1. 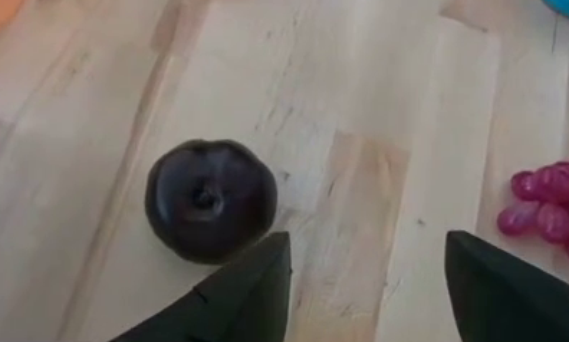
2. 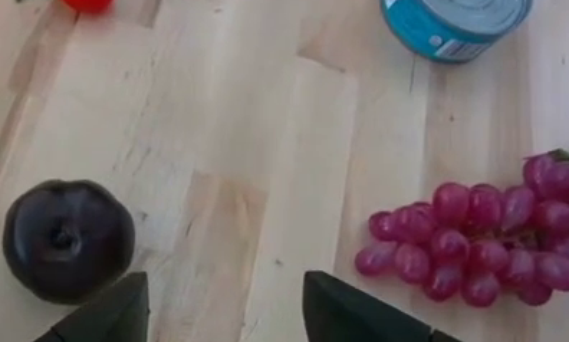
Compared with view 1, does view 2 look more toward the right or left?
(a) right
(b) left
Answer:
a
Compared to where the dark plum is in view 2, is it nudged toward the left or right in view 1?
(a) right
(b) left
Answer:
a
